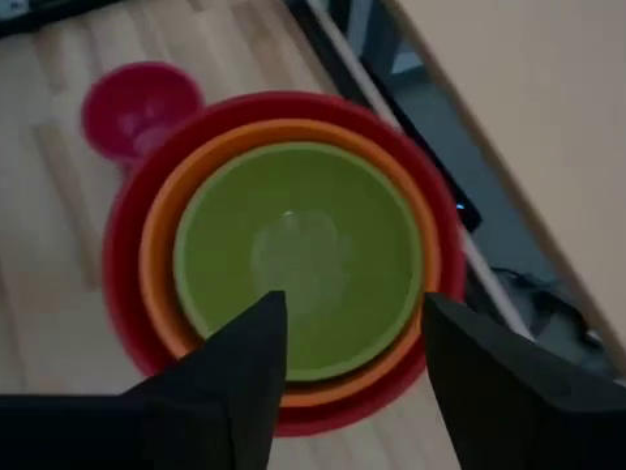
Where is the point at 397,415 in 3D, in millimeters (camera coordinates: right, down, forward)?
(74, 159, 370)

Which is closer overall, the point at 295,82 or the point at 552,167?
the point at 552,167

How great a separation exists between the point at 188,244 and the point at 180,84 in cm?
19.4

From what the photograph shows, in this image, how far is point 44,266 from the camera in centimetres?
40.2

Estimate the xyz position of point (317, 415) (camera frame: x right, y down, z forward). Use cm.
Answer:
(0.3, 11.8, 27.5)

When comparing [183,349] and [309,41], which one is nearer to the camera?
[183,349]

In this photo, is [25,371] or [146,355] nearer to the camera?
[146,355]

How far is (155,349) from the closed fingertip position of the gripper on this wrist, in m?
0.223

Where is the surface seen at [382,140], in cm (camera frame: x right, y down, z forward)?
(5.7, -7.7, 34.5)

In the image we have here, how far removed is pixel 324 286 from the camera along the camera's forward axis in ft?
1.201

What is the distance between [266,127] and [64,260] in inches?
9.35

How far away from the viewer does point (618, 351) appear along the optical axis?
1.204ft

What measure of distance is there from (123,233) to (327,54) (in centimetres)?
32.4

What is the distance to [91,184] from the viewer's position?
0.433m

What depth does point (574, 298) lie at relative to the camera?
0.388 metres

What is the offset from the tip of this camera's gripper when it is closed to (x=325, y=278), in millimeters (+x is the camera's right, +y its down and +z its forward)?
(0, 19, 259)

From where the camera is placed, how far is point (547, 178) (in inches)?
16.37

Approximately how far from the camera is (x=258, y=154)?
1.161 feet

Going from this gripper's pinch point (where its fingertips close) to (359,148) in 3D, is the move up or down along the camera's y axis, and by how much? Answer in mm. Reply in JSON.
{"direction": "up", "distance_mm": 91}

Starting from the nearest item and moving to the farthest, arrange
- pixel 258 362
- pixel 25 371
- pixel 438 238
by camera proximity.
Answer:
pixel 258 362 < pixel 438 238 < pixel 25 371

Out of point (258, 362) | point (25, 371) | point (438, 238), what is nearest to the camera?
point (258, 362)

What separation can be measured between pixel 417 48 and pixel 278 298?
46.0 centimetres

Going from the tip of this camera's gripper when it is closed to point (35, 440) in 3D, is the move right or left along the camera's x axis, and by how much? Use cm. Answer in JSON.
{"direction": "left", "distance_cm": 3.4}

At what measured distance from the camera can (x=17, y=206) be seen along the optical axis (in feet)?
1.383

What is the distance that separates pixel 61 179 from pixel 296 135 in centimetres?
25.9

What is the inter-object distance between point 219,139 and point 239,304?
0.446ft

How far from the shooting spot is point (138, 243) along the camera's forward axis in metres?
0.317
